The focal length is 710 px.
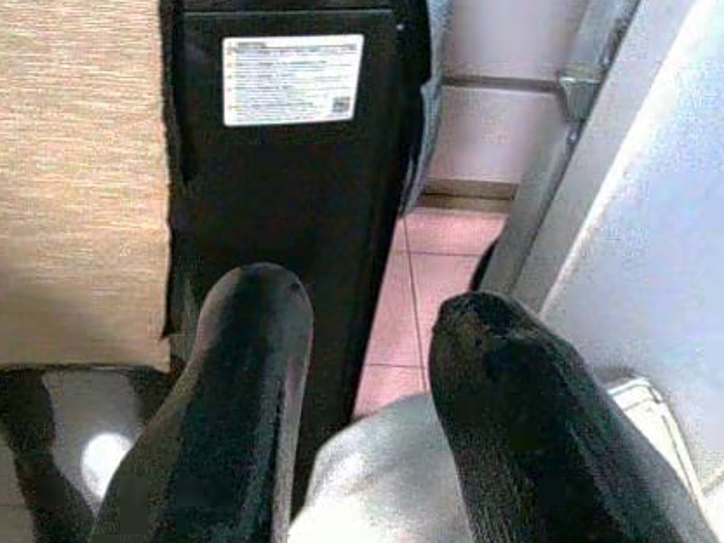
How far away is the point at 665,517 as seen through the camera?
63 millimetres

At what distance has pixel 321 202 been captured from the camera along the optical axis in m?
0.393

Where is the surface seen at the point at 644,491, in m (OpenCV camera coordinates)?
(0.025, 0.020, 0.064)

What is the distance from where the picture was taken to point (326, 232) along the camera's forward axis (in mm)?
411

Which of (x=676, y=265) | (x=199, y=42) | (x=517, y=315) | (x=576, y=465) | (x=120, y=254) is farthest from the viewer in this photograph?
(x=120, y=254)

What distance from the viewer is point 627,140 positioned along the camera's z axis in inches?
10.94

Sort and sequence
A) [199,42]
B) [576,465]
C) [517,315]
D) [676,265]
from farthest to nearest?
[199,42] > [676,265] > [517,315] > [576,465]

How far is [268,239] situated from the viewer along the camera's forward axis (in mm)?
403

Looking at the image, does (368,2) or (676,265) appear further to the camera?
(368,2)

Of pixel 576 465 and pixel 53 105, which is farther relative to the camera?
pixel 53 105

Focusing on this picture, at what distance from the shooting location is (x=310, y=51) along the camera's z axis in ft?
1.054

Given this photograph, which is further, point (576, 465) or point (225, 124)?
point (225, 124)

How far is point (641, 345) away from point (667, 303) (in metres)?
0.023

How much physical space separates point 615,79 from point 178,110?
0.193 metres

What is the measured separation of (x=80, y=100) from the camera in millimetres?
313

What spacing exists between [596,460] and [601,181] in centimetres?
25.0

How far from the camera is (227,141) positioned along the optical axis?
0.347 m

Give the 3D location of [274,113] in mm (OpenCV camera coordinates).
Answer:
(-43, -78, 341)

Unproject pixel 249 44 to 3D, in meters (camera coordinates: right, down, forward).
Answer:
(-0.051, -0.104, 0.313)

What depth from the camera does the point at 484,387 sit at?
8.0 cm

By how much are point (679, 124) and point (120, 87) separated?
233mm

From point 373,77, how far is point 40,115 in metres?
0.159

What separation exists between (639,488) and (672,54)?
0.225 m
